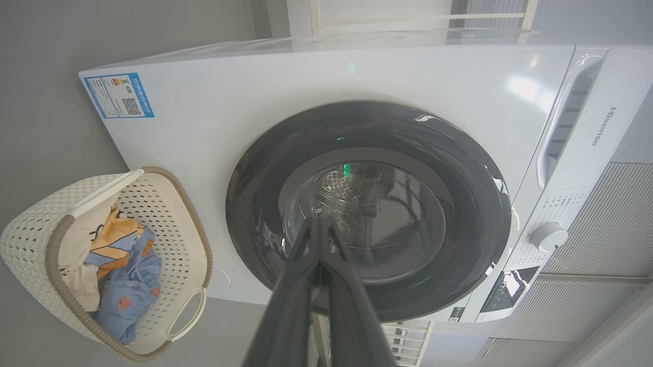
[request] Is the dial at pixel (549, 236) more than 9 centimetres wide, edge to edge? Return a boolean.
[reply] False
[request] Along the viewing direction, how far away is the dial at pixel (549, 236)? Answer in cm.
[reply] 38.4 centimetres.
